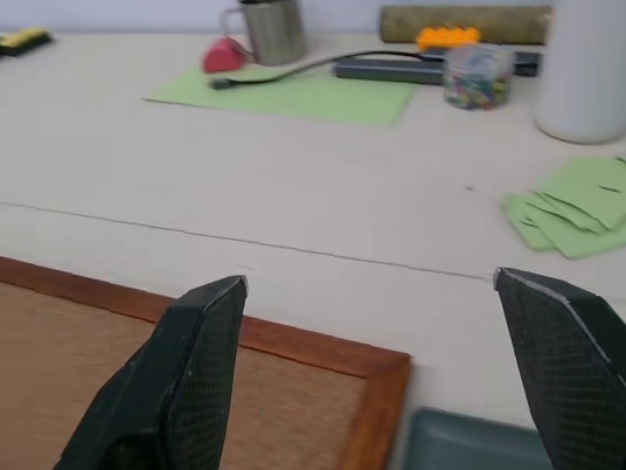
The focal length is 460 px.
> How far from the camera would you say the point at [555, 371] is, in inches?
about 3.0 inches
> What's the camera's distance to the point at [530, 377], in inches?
about 3.4 inches
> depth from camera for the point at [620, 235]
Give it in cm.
about 27.9 centimeters
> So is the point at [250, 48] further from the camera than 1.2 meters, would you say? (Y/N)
N
